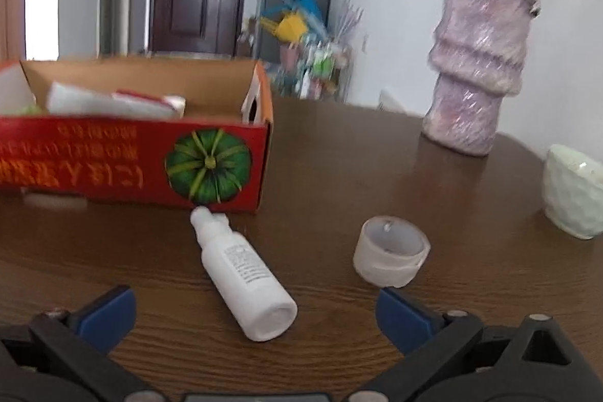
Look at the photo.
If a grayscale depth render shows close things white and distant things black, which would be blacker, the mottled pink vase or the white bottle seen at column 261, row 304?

the mottled pink vase

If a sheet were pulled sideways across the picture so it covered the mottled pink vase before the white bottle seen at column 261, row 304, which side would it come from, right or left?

right

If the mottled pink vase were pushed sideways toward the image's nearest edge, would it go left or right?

right

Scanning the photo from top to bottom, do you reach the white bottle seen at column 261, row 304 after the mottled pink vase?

yes

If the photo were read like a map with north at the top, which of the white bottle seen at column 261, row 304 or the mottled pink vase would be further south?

the white bottle

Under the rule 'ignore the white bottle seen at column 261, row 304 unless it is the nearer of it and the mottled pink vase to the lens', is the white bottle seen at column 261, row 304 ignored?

no

